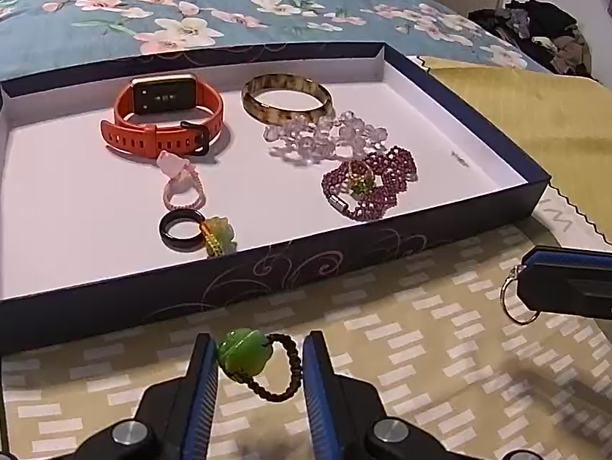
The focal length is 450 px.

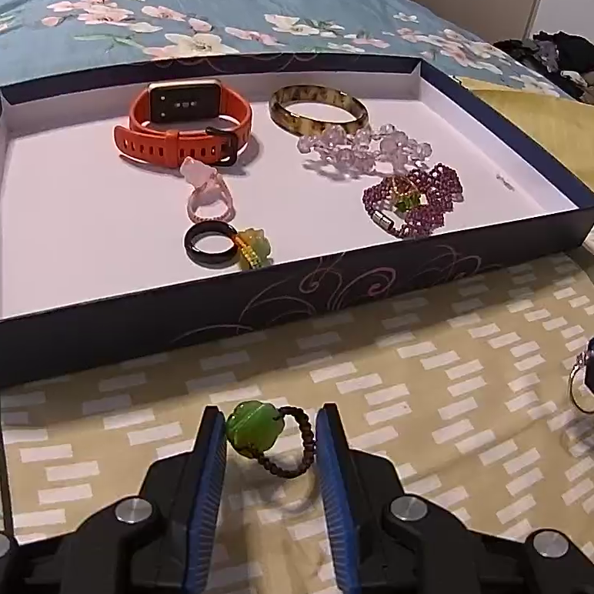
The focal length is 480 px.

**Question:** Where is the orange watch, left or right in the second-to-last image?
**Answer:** Left.

